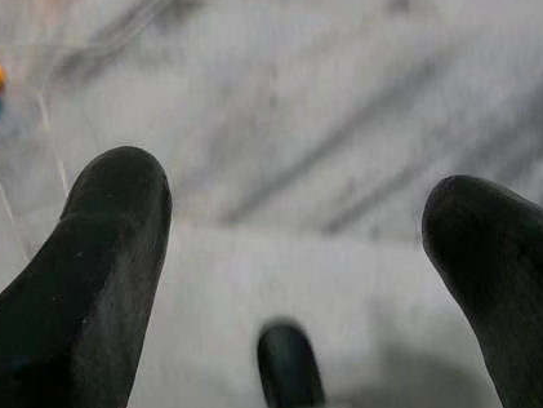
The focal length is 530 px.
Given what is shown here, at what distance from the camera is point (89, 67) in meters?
0.699

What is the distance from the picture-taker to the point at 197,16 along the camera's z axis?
0.715m

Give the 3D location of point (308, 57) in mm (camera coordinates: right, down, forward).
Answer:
(51, -201, 707)

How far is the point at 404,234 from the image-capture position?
669 millimetres

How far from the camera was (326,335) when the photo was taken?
2.135 ft

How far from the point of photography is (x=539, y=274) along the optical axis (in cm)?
7.0

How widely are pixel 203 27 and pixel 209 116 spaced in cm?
12.9

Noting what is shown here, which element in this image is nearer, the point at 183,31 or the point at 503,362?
the point at 503,362

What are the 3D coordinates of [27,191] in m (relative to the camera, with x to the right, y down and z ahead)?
(-0.312, -0.016, 0.671)

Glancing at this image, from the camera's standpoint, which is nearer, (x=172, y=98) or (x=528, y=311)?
(x=528, y=311)

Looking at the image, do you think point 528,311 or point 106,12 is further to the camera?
point 106,12

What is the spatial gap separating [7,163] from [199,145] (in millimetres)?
249

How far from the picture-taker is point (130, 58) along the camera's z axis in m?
0.703

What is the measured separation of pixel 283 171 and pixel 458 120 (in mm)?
243

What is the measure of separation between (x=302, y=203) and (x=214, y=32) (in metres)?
0.266

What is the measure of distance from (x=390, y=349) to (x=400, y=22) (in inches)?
17.10

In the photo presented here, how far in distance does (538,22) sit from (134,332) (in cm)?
79.3

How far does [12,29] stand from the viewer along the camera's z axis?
0.702 m

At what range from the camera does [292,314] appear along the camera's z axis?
2.148 ft

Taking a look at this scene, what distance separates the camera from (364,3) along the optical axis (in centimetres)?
71.8

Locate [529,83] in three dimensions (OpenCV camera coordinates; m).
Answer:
(0.350, -0.163, 0.696)
